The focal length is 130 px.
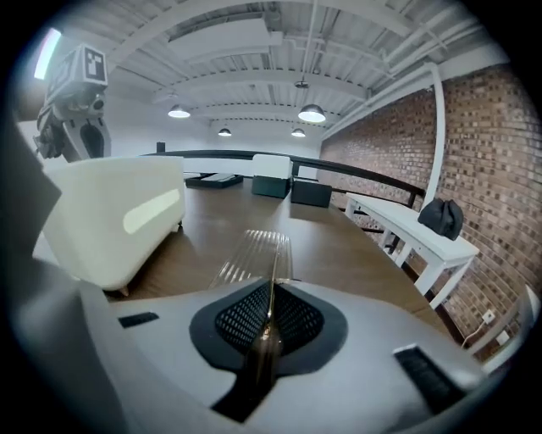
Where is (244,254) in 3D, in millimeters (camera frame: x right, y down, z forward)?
(-44, 60, 195)

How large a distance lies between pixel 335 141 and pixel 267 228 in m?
4.62

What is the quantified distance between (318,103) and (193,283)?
14.836ft

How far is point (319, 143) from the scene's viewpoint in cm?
460.1

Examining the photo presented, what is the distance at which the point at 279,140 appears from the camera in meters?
4.67

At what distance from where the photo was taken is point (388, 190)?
160.4 cm

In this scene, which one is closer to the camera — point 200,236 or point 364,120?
point 200,236

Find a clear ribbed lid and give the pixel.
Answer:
[254,254]

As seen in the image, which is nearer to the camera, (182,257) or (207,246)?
(182,257)

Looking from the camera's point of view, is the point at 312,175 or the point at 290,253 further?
the point at 312,175

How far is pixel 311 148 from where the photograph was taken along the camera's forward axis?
15.440 feet

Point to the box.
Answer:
(118,216)

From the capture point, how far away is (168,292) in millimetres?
112

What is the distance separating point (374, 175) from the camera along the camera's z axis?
3.256ft

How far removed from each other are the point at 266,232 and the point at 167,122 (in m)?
5.28

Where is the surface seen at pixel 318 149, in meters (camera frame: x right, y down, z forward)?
(1.856, -2.719, 4.691)

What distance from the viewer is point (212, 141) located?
4.72m

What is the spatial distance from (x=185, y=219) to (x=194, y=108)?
18.742 feet

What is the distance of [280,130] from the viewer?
4523 millimetres
